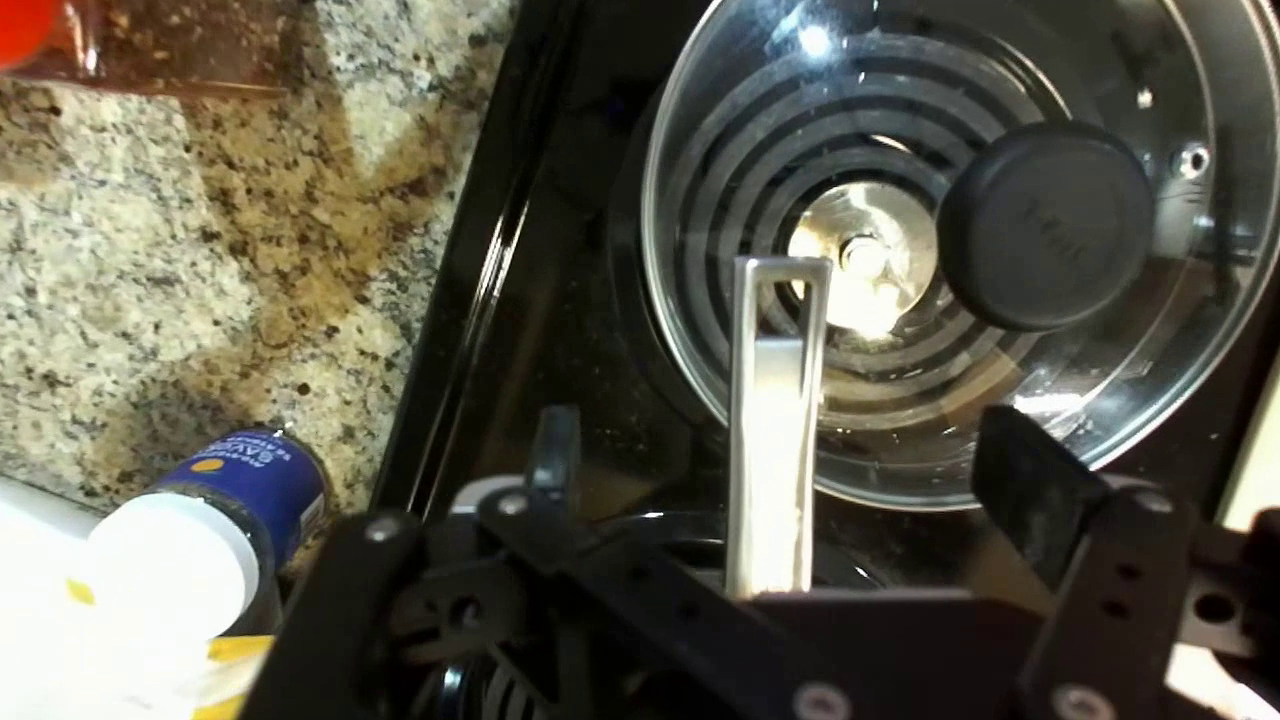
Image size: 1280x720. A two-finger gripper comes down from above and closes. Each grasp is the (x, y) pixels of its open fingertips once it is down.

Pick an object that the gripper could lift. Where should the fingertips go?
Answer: [[115, 479], [269, 619]]

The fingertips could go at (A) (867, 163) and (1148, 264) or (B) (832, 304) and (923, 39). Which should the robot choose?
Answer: A

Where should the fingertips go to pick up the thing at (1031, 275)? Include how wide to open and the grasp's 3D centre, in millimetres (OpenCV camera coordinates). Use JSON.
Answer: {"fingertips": [[951, 340], [1067, 84]], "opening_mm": 76, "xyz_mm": [104, -41, 211]}

